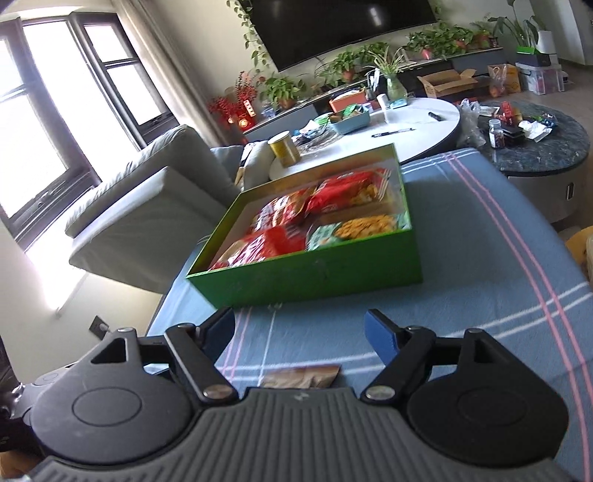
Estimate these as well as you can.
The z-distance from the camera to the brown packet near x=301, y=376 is 0.8 ft.
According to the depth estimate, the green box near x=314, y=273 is 0.9 ft from the camera.
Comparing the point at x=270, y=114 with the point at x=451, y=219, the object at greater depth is the point at x=270, y=114.
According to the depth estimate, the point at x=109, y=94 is 4.6 ft from the camera.
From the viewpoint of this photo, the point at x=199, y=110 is 6.9 ft away.
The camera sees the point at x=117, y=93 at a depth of 4.8 ft.
